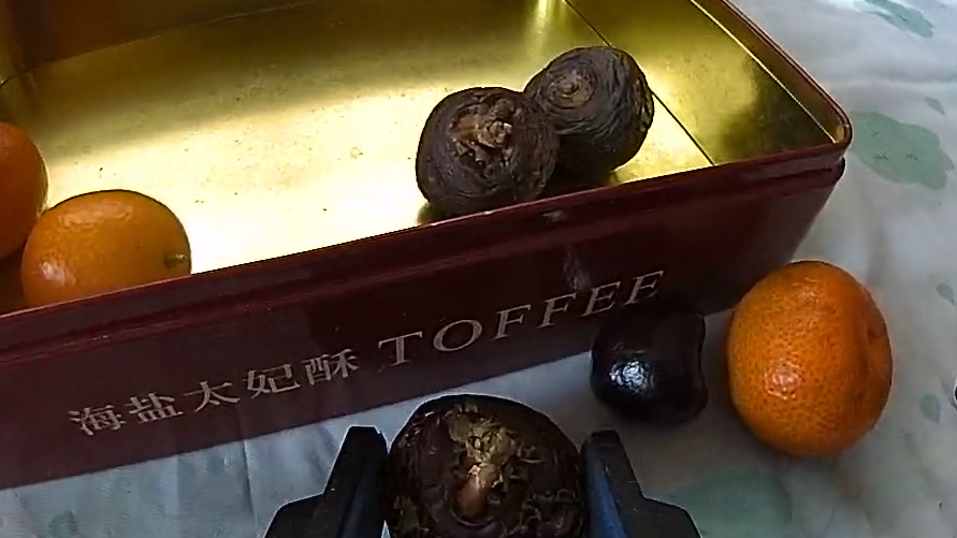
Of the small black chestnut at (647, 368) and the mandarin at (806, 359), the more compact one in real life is the small black chestnut.
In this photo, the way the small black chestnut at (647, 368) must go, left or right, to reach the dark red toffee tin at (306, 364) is left.
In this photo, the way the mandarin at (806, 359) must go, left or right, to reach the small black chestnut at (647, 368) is left.
